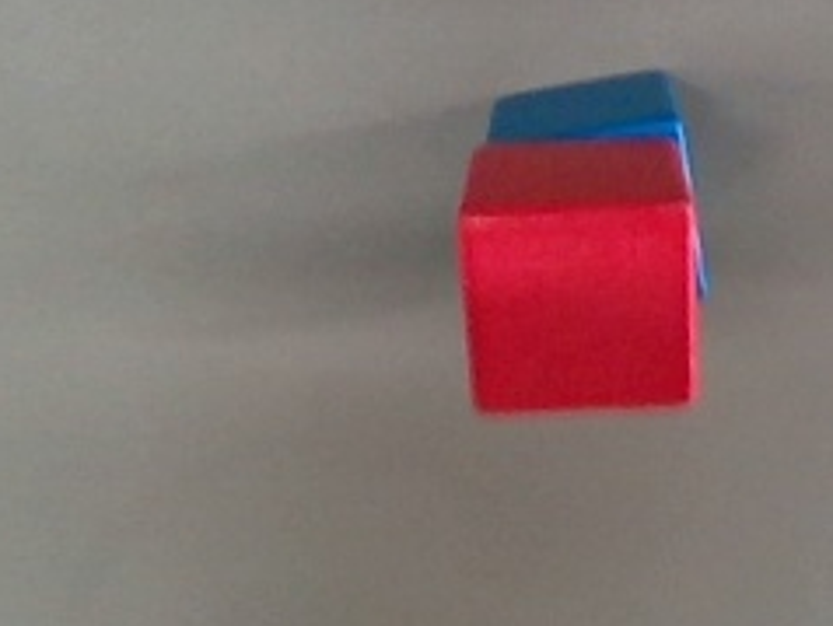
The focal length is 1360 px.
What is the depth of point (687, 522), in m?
0.423
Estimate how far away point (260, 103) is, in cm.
37.1
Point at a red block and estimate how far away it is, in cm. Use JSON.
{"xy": [586, 302], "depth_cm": 27.6}
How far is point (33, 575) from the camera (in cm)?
42.8
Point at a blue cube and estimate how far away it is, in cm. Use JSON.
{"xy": [600, 106], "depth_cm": 34.7}
